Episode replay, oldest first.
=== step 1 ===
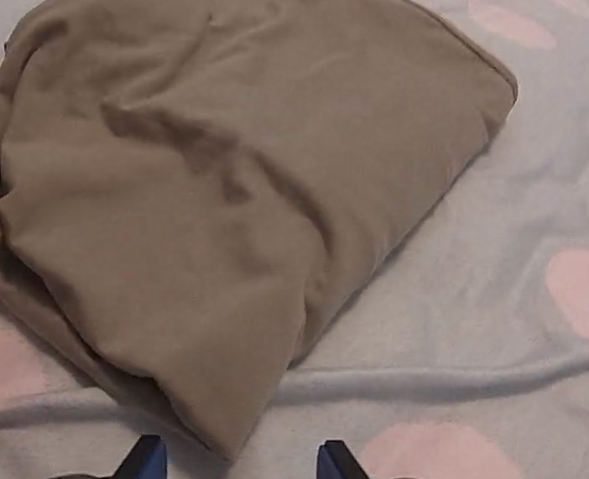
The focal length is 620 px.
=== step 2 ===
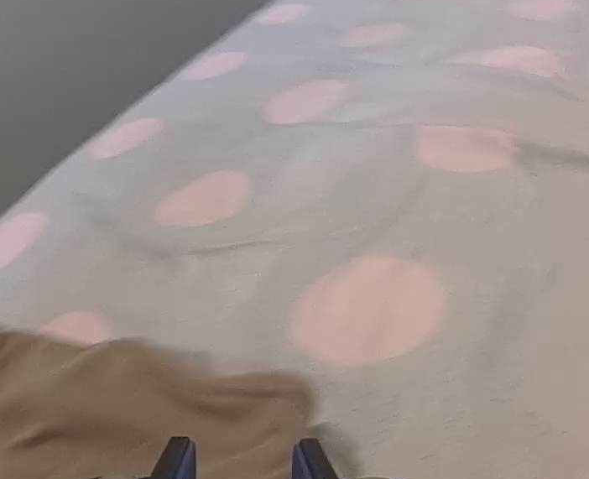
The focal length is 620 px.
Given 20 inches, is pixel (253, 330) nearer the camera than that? Yes.
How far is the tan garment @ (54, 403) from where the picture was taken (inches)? Approximately 9.3 inches.
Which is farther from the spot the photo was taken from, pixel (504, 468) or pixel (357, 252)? Pixel (357, 252).
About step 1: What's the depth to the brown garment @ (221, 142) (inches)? Approximately 9.4 inches.
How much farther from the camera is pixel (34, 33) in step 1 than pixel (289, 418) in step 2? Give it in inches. 1.8 inches.
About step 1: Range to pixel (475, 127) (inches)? Approximately 12.4 inches.
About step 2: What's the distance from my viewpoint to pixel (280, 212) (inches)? Approximately 15.2 inches.
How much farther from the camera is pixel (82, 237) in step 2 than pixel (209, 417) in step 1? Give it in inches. 10.5 inches.
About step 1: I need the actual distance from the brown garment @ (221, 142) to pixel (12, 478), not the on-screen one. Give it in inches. Approximately 5.6 inches.
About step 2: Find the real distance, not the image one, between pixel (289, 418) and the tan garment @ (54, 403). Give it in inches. Approximately 4.0 inches.
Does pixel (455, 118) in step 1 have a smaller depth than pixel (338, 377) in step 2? No.
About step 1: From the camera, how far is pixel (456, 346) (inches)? Approximately 9.4 inches.
